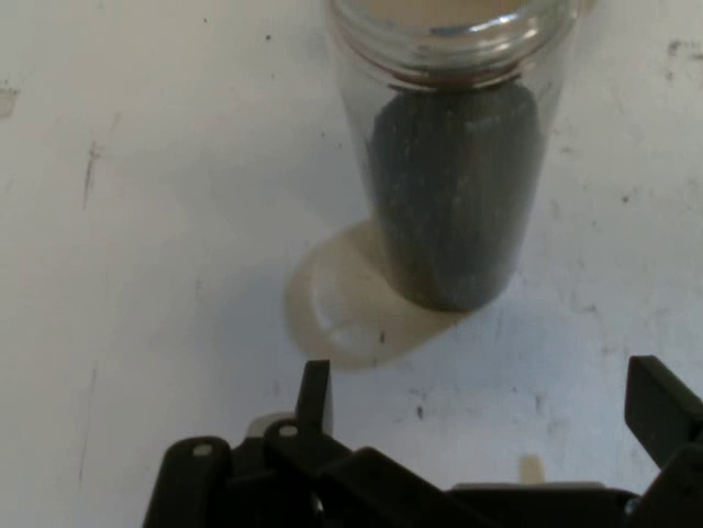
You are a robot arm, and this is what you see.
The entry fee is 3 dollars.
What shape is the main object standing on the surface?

Round, roughly cylindrical

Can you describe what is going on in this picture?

A clear container with a shiny rim and something dark inside stands on a scuffed white surface, casting a shadow beside it. The black fingers of a gripper reach in from the bottom edge, and nothing is between them.

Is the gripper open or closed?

Open

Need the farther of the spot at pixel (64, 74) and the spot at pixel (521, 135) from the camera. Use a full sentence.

Of the spot at pixel (64, 74) and the spot at pixel (521, 135), the one farther from the camera is the spot at pixel (64, 74).

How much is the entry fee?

The entry fee is 3 dollars.

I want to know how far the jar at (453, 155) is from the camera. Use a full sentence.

The scene depth at the jar at (453, 155) is 190 millimeters.

